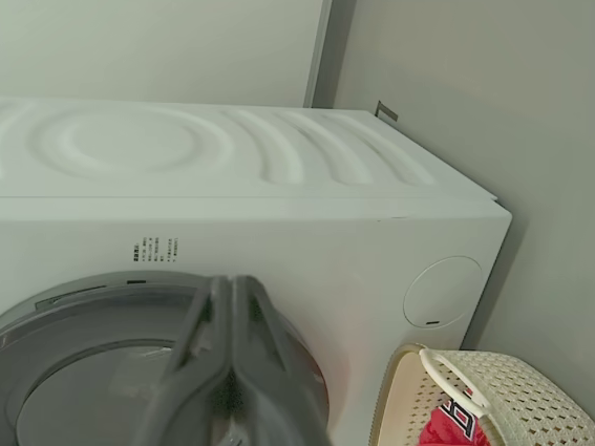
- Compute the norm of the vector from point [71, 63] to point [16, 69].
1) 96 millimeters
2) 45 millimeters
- 1
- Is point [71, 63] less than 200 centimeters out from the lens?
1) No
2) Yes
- 2
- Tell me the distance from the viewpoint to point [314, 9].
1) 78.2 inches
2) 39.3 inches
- 2
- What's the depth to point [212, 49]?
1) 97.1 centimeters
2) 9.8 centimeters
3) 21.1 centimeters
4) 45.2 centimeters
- 1
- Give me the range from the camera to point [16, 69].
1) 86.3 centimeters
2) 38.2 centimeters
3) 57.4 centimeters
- 1
